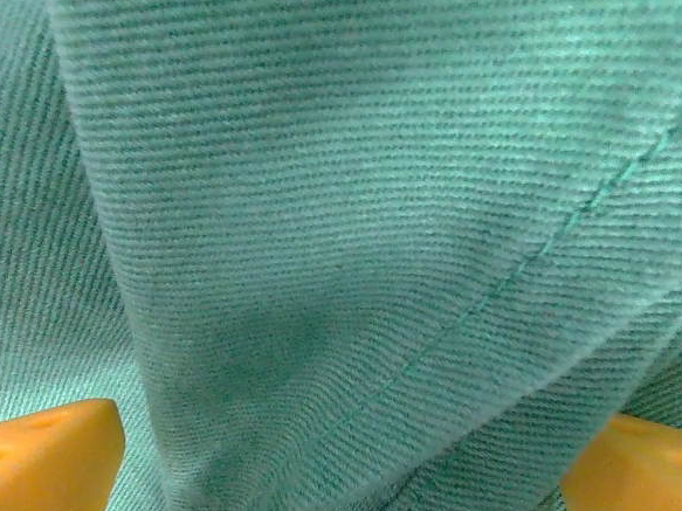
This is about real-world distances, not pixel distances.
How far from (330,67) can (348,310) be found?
0.122 feet

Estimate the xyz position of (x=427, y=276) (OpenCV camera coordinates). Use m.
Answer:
(0.013, 0.003, 0.069)

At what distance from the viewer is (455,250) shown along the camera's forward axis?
6.6cm

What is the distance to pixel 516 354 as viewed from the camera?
0.206ft

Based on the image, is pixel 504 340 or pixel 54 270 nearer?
pixel 504 340

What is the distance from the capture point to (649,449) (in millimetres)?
71

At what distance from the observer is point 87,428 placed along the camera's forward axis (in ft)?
0.268

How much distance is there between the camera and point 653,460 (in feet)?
0.224

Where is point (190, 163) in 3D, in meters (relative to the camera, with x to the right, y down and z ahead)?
(-0.020, -0.012, 0.061)

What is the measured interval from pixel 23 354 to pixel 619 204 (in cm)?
12.0

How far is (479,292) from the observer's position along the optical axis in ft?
0.216

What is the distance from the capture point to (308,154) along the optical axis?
62mm

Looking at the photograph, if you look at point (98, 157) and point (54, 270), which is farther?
point (54, 270)

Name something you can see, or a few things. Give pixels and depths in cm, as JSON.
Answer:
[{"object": "pants", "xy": [353, 242], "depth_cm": 6.8}]

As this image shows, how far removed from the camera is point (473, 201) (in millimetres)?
63

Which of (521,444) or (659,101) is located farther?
(521,444)

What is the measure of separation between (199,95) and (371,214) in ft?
0.090
